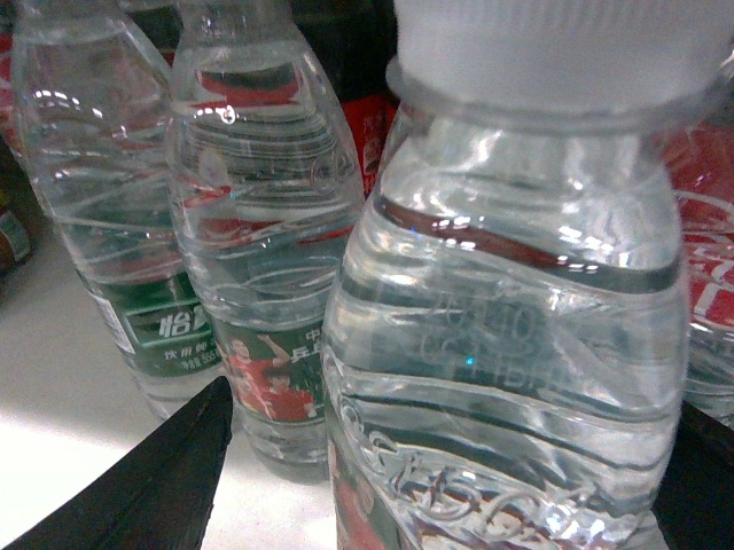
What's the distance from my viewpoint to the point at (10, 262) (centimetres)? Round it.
about 35 centimetres
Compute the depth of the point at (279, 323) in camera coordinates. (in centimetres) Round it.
about 15 centimetres
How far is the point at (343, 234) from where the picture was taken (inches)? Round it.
about 6 inches
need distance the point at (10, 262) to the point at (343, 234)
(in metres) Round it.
about 0.35 metres
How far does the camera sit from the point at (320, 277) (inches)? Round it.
about 6 inches
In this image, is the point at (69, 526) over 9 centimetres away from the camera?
no
